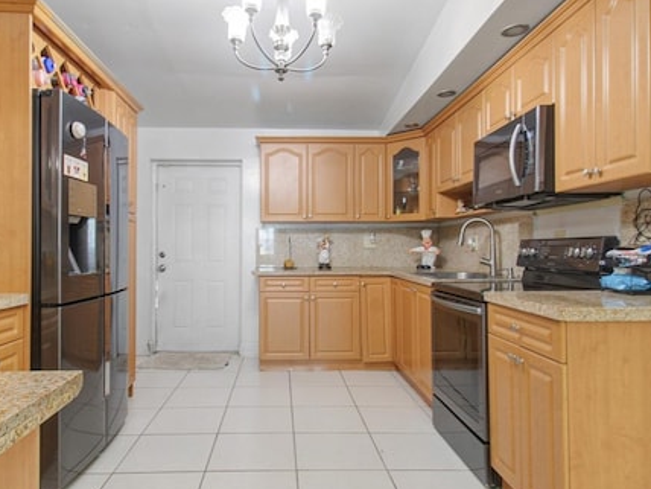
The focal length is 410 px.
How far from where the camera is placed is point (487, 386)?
1956mm

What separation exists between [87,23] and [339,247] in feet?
9.44

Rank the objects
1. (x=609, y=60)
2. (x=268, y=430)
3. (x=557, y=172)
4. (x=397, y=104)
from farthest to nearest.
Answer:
(x=397, y=104), (x=268, y=430), (x=557, y=172), (x=609, y=60)

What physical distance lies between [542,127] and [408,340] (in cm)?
186

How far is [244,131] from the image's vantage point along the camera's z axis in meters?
4.26

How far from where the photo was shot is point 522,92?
2242 mm

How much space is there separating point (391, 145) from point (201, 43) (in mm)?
2079

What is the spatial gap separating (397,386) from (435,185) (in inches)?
67.3

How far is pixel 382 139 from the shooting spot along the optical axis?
13.3 ft

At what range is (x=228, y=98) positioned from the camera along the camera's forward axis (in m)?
3.45

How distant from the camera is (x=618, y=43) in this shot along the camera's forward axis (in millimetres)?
1631

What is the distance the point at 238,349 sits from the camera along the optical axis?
4232mm

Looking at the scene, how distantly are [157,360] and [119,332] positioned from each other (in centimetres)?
177

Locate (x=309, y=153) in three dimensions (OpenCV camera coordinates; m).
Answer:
(-0.18, -0.89, 4.00)

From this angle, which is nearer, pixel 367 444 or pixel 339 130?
pixel 367 444

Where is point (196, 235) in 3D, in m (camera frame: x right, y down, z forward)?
(-1.39, -0.10, 4.22)

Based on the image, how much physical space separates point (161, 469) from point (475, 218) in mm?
2593

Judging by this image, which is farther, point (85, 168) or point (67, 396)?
point (85, 168)

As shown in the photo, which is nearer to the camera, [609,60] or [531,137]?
[609,60]

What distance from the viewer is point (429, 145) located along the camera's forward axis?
12.5ft

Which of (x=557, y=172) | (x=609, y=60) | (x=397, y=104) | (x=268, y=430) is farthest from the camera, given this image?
(x=397, y=104)

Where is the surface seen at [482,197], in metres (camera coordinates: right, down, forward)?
(0.93, -0.28, 2.56)

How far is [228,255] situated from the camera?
4.25 metres
